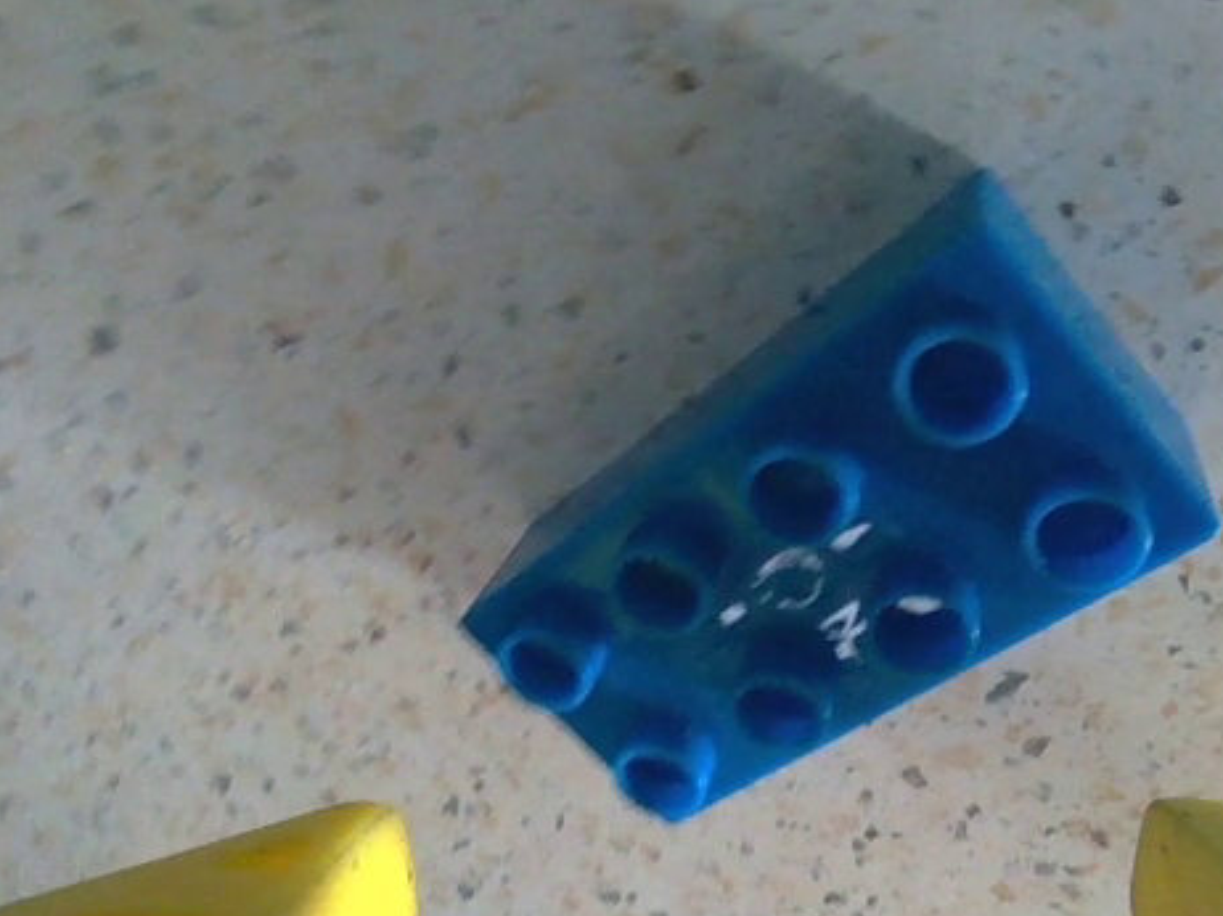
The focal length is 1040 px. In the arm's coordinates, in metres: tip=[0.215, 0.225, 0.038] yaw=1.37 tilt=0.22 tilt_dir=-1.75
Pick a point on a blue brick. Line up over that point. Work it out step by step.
Blue brick: at (848, 567)
Spot straight below the gripper: (795, 777)
Offset right in the image: about 0.005 m
Offset up in the image: about 0.026 m
Image right, in the arm's axes = (cos(yaw), sin(yaw)) = (cos(1.37), sin(1.37)) = (0.199, 0.980)
Image up, in the arm's axes = (-sin(yaw), cos(yaw)) = (-0.980, 0.199)
Move = offset right * image right + offset up * image up = 0.005 * (0.199, 0.980) + 0.026 * (-0.980, 0.199) = (-0.024, 0.010) m
New position = tip + move = (0.215, 0.225) + (-0.024, 0.010) = (0.191, 0.235) m
Length of the move = sqrt((-0.024)^2 + 0.010^2) = 0.026 m
Lined up to begin with (within 0.02 m)? 0.026 >= 0.02, so no
